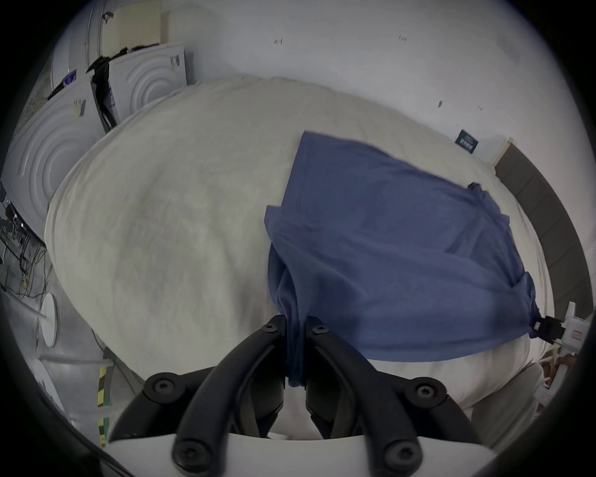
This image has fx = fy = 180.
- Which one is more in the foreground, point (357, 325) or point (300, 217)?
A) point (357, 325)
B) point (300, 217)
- A) point (357, 325)
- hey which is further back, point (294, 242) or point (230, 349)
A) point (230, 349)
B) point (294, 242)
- B) point (294, 242)
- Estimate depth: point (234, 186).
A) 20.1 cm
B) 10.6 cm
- A) 20.1 cm
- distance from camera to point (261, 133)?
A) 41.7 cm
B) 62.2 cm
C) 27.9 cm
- C) 27.9 cm
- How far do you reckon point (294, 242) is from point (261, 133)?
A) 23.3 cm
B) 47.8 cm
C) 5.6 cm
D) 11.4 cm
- A) 23.3 cm
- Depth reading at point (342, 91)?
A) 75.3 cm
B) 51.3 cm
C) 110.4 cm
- A) 75.3 cm
